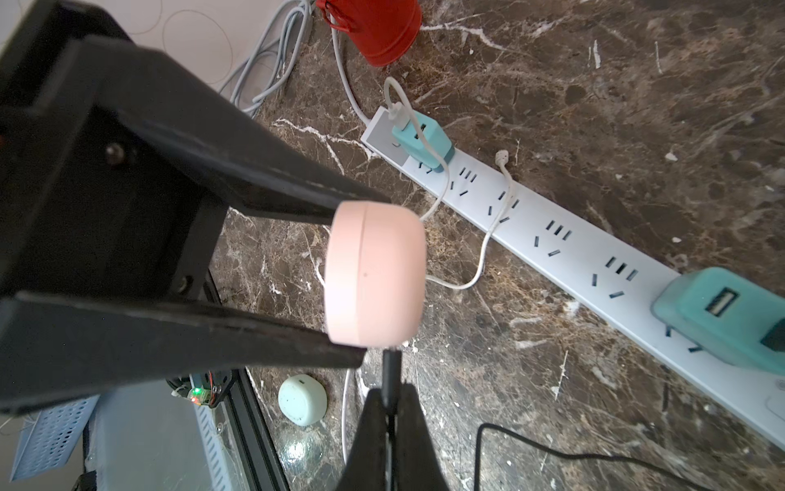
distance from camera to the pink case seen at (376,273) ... 6.8 cm
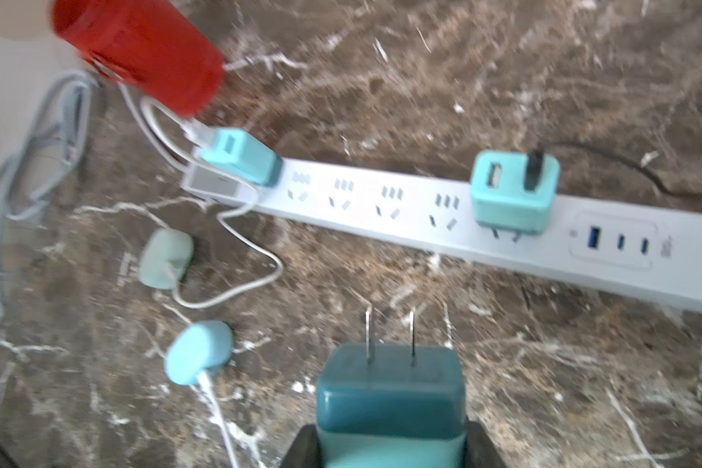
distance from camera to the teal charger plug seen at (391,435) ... 8.3 cm
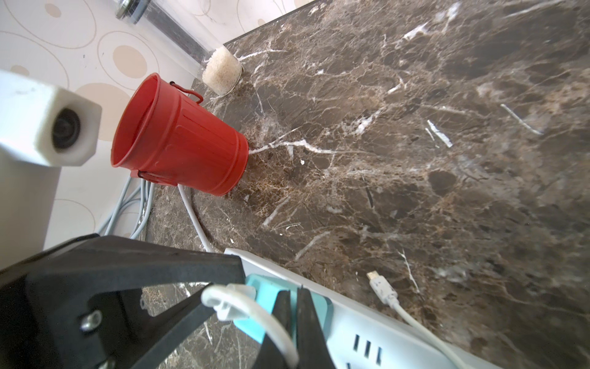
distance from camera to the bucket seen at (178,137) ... 20.4 cm
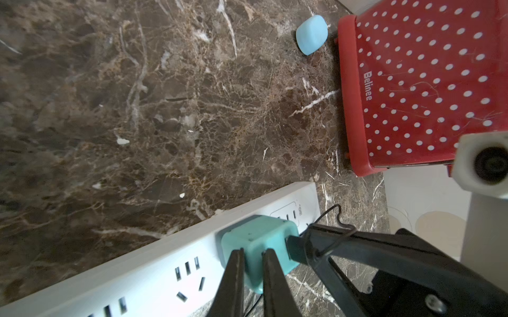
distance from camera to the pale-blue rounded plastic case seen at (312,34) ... 25.0 cm
